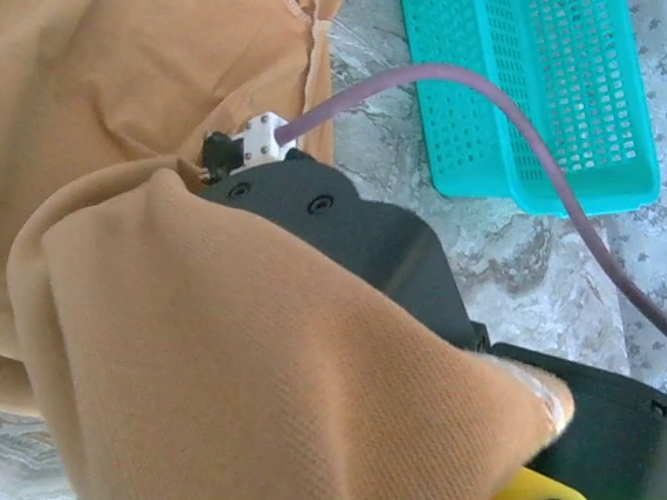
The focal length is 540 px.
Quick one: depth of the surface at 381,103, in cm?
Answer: 45.2 cm
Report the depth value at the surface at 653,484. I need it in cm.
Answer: 12.8 cm
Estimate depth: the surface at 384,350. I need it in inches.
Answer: 2.7 in
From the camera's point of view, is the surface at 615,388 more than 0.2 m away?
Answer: No
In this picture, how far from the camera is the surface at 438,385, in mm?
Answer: 65 mm
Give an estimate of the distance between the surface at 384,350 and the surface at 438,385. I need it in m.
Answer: 0.008 m
